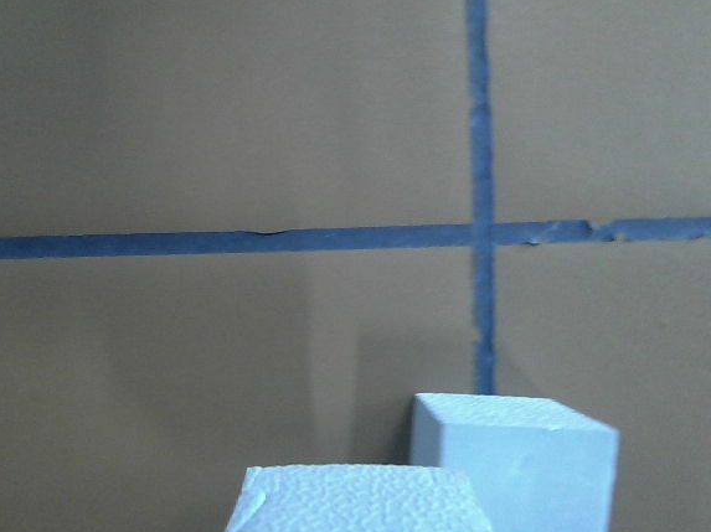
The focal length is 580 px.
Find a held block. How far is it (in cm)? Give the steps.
Location: (357, 515)
Edge pixels: (232, 514), (485, 514)
Span in pixels = 485 - 232 = 253 px
Real span ≈ 6.6 cm
Depth = focal length × real span / span in pixels = 580 × 6.6 / 253 = 15.1 cm
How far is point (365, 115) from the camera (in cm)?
25.4
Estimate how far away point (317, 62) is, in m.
0.255
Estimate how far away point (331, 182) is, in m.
0.254
